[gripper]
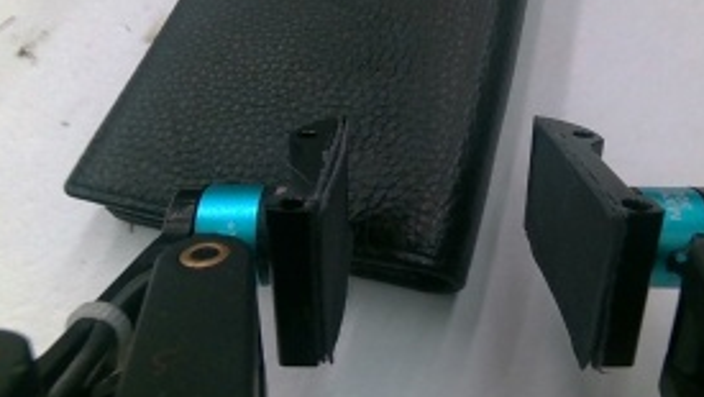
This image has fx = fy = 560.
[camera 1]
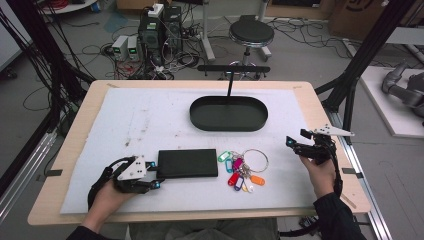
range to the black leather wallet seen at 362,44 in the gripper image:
13.6 cm.
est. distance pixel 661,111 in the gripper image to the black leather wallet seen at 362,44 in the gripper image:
7.3 cm.
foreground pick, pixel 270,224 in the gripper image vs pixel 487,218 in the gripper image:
Pixel 270,224 in the gripper image.
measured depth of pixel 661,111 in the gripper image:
12.4 cm.
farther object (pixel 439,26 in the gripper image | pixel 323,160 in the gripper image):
Pixel 439,26 in the gripper image.
